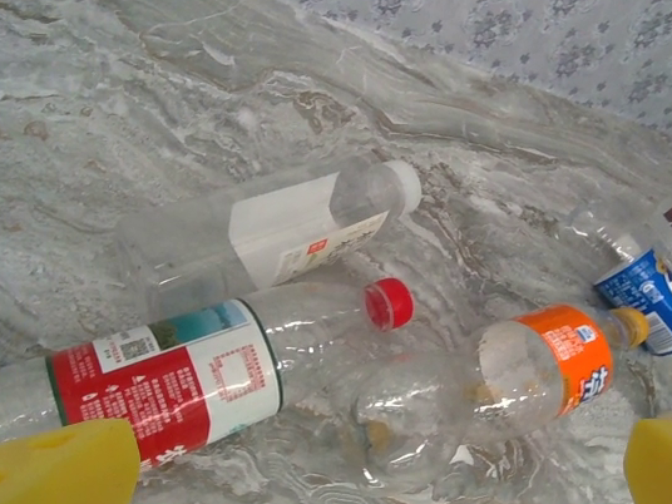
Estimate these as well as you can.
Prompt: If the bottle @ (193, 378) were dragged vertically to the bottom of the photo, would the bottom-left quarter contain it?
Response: Yes.

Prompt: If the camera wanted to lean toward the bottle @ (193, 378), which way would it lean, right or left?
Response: Left.

